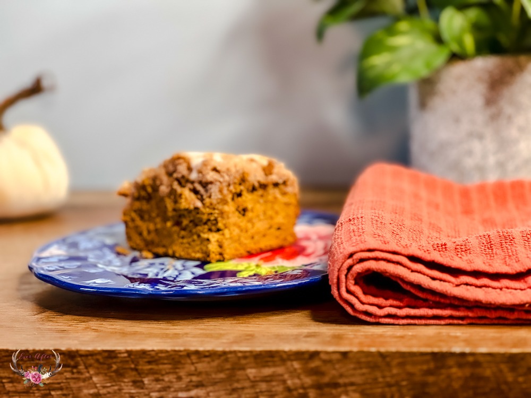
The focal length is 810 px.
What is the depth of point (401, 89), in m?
0.648
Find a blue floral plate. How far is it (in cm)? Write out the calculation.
Pixel: (180, 274)
Edge pixels: (29, 268), (326, 261)
Size in the image = √((326 − 29)² + (268 − 261)²) = 297 px
Physical size ≈ 14.5 cm
Distance from the camera = focal length × physical size ÷ size in the image = 810 × 14.5 ÷ 297 = 39.5 cm
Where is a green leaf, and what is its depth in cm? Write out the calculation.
Pixel: (400, 54)
Edge pixels: (358, 74), (437, 36)
Size in the image = √((437 − 358)² + (74 − 36)²) = 88 px
Physical size ≈ 5.6 cm
Distance from the camera = focal length × physical size ÷ size in the image = 810 × 5.6 ÷ 88 = 51.5 cm
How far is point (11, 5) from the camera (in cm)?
67.5
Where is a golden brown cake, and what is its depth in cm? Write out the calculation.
Pixel: (212, 206)
Edge pixels: (124, 213), (298, 201)
Size in the image = √((298 − 124)² + (213 − 201)²) = 174 px
Physical size ≈ 9.2 cm
Distance from the camera = focal length × physical size ÷ size in the image = 810 × 9.2 ÷ 174 = 42.8 cm
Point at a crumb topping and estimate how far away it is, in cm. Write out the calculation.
Pixel: (211, 176)
Edge pixels: (120, 189), (292, 173)
Size in the image = √((292 − 120)² + (189 − 173)²) = 173 px
Physical size ≈ 9.0 cm
Distance from the camera = focal length × physical size ÷ size in the image = 810 × 9.0 ÷ 173 = 42.1 cm
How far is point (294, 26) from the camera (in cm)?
64.8
